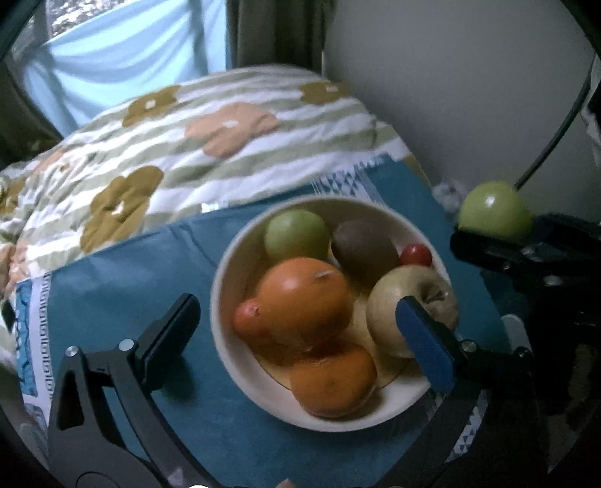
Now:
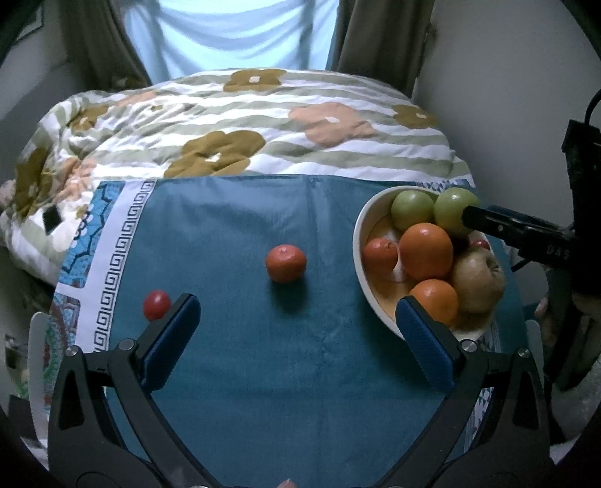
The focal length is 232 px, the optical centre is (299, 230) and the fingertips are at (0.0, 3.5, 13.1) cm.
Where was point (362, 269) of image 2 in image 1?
[227, 352]
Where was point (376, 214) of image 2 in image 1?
[246, 260]
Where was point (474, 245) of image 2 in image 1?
[405, 257]
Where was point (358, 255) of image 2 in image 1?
[220, 333]
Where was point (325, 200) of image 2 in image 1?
[191, 253]
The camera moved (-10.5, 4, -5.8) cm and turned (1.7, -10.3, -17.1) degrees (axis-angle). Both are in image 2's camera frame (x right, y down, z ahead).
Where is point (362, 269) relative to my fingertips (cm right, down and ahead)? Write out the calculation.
Match in image 1: (227, 352)
Lens distortion: too large to triangulate
Estimated depth ≈ 20.4 cm
Right of the camera ≈ 5.8 cm
Down from the camera ≈ 3.6 cm
From the fingertips = (right, down, depth) - fingertips = (5.8, 3.6, 20.4) - (0.0, 3.5, 13.1) = (5.8, 0.1, 7.3) cm
Between the fingers? no
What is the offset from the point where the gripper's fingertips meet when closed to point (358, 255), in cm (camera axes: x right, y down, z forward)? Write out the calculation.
Match in image 1: (220, 333)
Lens distortion: too large to triangulate
Estimated depth ≈ 20.8 cm
Right of the camera ≈ 5.5 cm
Down from the camera ≈ 2.3 cm
From the fingertips = (right, down, depth) - fingertips = (5.5, 2.3, 20.8) - (0.0, 3.5, 13.1) = (5.5, -1.2, 7.7) cm
Between the fingers? no
